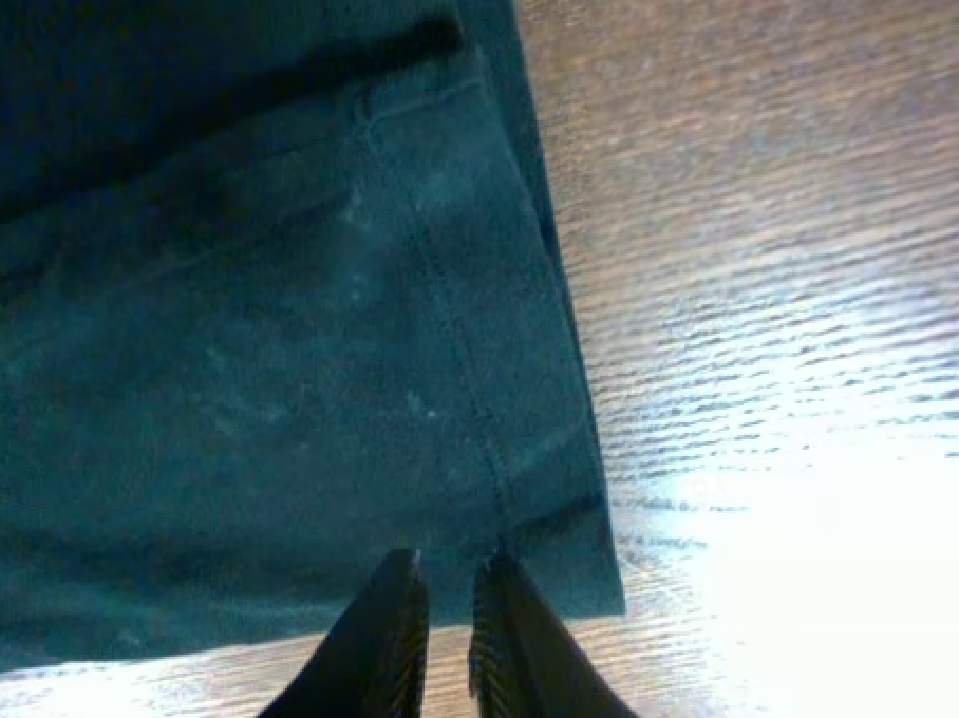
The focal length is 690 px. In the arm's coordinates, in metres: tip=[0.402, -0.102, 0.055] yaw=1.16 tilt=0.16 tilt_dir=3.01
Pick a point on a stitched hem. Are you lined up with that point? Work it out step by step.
Stitched hem: pixel (486, 338)
Going straight down, the gripper lands at: (462, 406)
Offset right in the image ≈ 0.005 m
Offset up in the image ≈ 0.016 m
Image right, in the arm's axes = (cos(yaw), sin(yaw)) = (cos(1.16), sin(1.16)) = (0.399, 0.917)
Image up, in the arm's axes = (-sin(yaw), cos(yaw)) = (-0.917, 0.399)
Move = offset right × image right + offset up × image up = 0.005 × (0.399, 0.917) + 0.016 × (-0.917, 0.399) = (-0.013, 0.011) m
Goal = tip + move = (0.402, -0.102) + (-0.013, 0.011) = (0.389, -0.091) m
Distance to move = √((-0.013)² + 0.011²) = 0.017 m
Lined up (within 0.02 m)? 0.017 < 0.02, so yes
